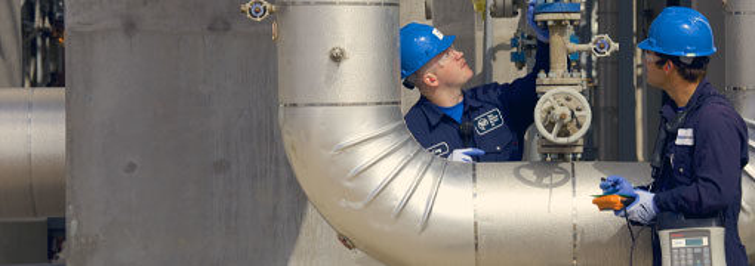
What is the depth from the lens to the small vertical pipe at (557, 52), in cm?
474.2
